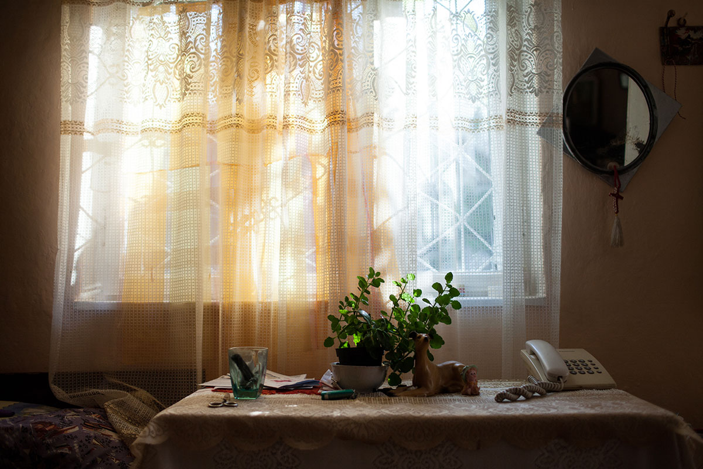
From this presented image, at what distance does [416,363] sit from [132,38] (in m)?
1.79

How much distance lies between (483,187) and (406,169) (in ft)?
1.07

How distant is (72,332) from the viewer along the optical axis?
81.4 inches

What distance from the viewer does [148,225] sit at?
2.09 metres

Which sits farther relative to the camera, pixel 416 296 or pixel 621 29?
pixel 621 29

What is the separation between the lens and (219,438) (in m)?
1.10

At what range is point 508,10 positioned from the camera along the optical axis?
206cm

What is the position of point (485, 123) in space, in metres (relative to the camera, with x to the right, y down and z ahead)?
(0.55, -0.45, 2.08)

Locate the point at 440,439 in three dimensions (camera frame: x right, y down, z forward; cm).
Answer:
(19, 44, 108)

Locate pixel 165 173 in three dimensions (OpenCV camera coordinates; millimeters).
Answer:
(-774, -252, 2119)

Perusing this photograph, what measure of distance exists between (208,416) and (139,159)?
4.49ft

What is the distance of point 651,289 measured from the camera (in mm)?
2111

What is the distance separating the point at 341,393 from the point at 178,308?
0.99 metres

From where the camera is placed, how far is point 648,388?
2.07 metres

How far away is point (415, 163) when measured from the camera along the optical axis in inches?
81.0

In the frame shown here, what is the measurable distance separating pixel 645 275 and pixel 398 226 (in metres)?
1.06

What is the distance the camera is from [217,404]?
47.3 inches

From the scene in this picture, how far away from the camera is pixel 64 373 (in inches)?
80.3

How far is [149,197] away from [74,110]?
0.49 m

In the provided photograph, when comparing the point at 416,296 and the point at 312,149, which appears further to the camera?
the point at 312,149

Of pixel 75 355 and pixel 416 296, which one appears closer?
pixel 416 296
